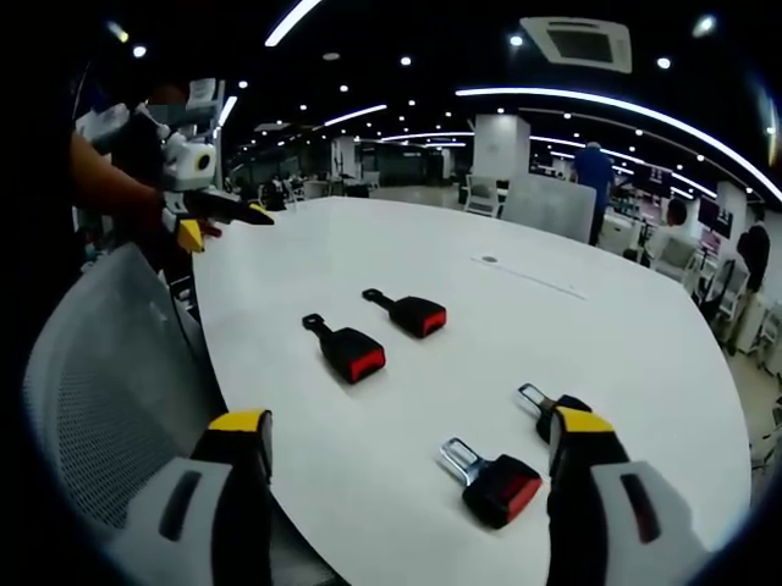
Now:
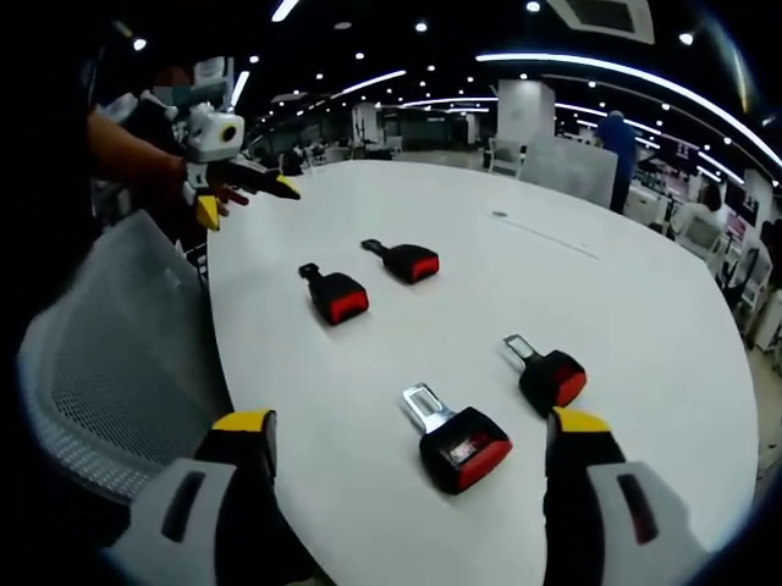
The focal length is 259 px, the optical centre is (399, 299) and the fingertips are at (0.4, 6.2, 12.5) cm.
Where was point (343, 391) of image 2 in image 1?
[377, 450]
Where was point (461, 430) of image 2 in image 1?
[501, 476]
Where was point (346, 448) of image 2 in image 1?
[390, 504]
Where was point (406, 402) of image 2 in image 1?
[443, 457]
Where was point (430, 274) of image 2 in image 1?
[438, 327]
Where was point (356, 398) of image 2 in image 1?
[390, 456]
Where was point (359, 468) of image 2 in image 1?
[407, 520]
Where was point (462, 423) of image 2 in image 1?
[500, 469]
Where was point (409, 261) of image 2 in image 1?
[419, 316]
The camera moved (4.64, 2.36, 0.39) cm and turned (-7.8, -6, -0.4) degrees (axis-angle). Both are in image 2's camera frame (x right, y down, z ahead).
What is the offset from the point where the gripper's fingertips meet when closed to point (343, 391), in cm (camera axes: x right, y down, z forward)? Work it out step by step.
In image 1: (377, 450)
Lens distortion: large, but it mostly cancels out here
Corrected for the turn = (377, 450) rotated by (7.8, 6, 0.4) degrees = (404, 405)
Parallax in x = 404 − 343 = 61 px
Pixels from centre = 404 − 399 = 5 px
Depth = (focal length × move right − pixels from centre × move ahead) / parallax = (259 × 4.64 − 5 × 0.39) / 61 = (1201.76 − 1.95) / 61 = 1199.81 / 61 = 19.7 cm
Right of the camera ≈ -4.5 cm
Down from the camera ≈ 7.5 cm
From the fingertips = (right, down, depth) − fingertips = (-4.5, 7.5, 19.7) − (0.4, 6.2, 12.5) = (-4.9, 1.3, 7.2) cm
Between the fingers? no
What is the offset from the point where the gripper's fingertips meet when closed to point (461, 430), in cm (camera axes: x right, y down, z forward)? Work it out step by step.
In image 1: (501, 476)
Lens distortion: too large to triangulate
Depth ≈ 14.1 cm
Right of the camera ≈ 3.8 cm
Down from the camera ≈ 8.1 cm
From the fingertips = (right, down, depth) − fingertips = (3.8, 8.1, 14.1) − (0.4, 6.2, 12.5) = (3.4, 1.9, 1.6) cm
Between the fingers? no
